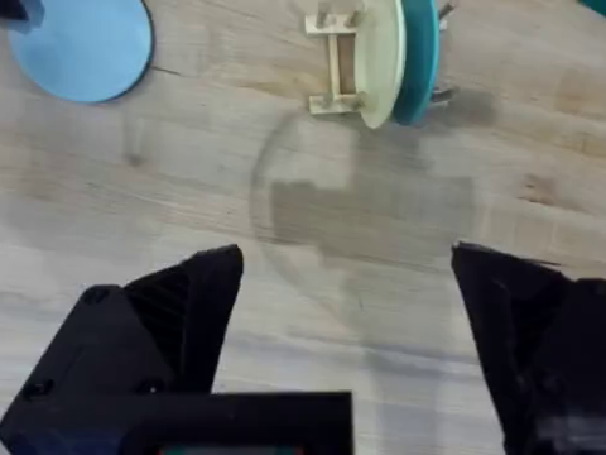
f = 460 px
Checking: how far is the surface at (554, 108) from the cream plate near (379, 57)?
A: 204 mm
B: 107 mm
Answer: A
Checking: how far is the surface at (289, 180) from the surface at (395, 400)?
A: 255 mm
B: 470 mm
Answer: A
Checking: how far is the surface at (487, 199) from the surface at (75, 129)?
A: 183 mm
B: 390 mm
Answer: B
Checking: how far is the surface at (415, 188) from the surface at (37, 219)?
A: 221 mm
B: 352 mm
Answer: B
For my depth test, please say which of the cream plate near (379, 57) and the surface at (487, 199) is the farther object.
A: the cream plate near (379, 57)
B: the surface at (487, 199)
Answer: B
